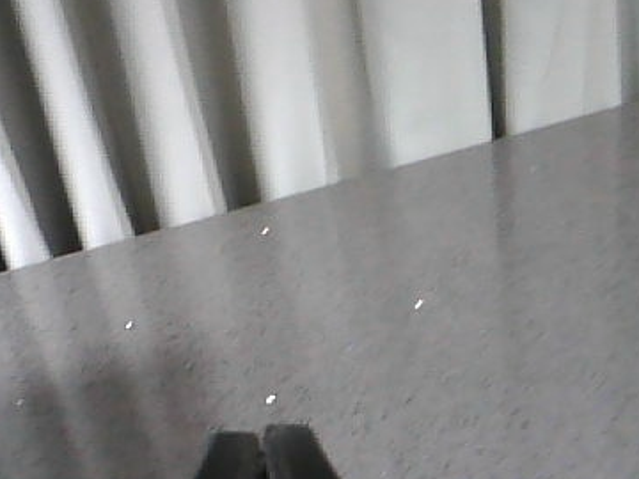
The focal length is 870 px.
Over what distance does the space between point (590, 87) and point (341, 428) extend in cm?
54.2

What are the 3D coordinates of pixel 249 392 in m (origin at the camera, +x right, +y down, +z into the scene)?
(-0.045, 0.099, 0.556)

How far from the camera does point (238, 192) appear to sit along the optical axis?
2.814 ft

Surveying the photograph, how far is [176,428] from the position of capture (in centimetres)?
53.1

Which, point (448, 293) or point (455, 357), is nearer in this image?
point (455, 357)

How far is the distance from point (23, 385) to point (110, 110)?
0.286 metres

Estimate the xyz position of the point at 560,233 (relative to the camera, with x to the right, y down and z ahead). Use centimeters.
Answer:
(18.5, -0.5, 68.1)

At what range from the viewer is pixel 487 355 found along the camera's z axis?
55.4cm

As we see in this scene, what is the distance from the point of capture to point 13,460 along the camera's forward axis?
52.6 cm

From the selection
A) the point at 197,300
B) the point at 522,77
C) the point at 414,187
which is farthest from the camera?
the point at 522,77

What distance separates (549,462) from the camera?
1.507 feet

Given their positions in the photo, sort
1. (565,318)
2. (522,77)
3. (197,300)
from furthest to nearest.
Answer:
(522,77), (197,300), (565,318)

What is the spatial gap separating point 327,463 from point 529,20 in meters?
0.818

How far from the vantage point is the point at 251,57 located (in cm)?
79.1

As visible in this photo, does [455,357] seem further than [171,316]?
No

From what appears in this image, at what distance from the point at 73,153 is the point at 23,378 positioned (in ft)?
0.778

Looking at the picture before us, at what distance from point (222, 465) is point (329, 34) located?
0.739 metres

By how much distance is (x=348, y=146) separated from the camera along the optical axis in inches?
33.88

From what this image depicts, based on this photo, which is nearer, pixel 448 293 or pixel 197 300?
pixel 448 293

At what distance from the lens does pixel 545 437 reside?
47.7cm

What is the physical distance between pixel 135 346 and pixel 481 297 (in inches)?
9.91

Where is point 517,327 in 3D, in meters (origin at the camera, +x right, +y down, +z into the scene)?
(0.129, 0.058, 0.576)

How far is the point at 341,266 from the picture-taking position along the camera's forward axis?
2.273ft
